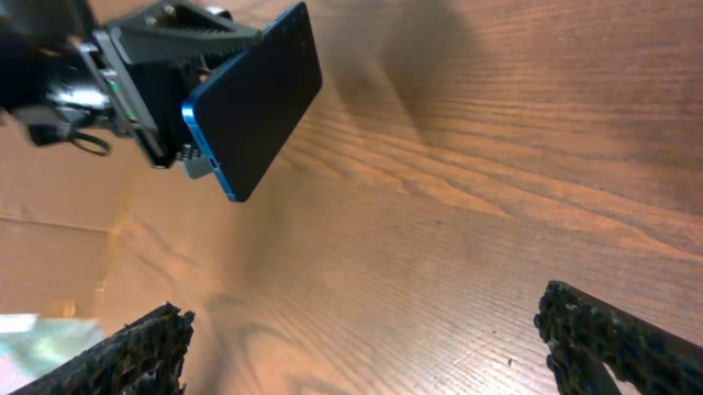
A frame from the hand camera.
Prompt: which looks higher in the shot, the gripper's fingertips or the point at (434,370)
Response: The gripper's fingertips.

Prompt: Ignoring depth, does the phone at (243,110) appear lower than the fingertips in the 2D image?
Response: No.

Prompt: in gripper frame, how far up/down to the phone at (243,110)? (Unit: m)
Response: Up 0.029 meters.

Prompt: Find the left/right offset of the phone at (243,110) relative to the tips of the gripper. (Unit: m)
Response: Left 0.065 meters.

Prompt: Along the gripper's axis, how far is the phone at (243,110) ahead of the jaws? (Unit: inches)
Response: ~5.7 inches.

